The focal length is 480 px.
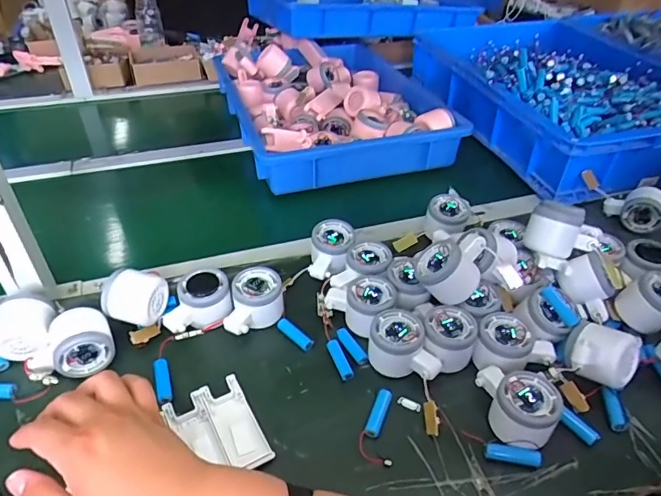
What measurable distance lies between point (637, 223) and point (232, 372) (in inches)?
24.85

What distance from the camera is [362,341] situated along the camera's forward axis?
1.794 feet

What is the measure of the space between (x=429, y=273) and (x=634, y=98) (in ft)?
1.98

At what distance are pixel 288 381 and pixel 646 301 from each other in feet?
1.34

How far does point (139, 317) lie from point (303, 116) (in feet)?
1.63

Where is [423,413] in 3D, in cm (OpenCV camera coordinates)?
(9.4, 16.8, 48.8)

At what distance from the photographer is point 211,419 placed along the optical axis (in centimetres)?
48.1

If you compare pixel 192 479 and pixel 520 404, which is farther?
pixel 520 404

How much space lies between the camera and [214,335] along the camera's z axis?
1.864 feet

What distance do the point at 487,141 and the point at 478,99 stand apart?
0.303 feet

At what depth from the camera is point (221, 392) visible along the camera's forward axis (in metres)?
0.51

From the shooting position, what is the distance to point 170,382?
1.676 feet

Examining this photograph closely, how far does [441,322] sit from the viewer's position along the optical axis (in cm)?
52.9

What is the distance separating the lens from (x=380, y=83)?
1.09 m

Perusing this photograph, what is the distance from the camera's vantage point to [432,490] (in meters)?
0.43

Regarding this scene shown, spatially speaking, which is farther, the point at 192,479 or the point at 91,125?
the point at 91,125

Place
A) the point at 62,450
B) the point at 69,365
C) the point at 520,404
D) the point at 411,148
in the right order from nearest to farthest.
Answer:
the point at 62,450, the point at 520,404, the point at 69,365, the point at 411,148

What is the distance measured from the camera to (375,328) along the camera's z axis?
518 mm

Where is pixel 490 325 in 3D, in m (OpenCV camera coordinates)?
(0.173, 0.084, 0.520)

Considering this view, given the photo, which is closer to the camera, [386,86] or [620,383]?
[620,383]

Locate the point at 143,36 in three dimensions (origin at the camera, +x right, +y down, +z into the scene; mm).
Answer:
(-468, -529, 1205)

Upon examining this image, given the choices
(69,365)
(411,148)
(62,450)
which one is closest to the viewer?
(62,450)

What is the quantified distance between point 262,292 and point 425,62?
2.472 feet
